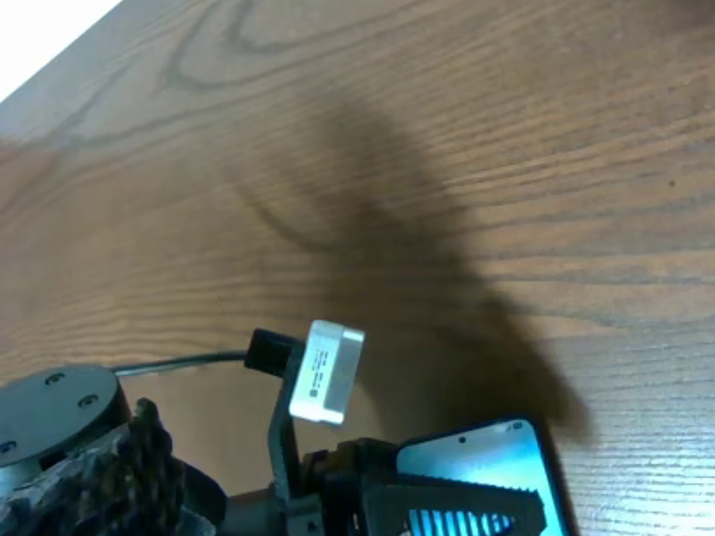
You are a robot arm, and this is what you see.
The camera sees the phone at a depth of 28.7 centimeters.
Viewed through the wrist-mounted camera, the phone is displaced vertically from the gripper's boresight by 14.6 centimeters down.
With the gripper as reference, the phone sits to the right.
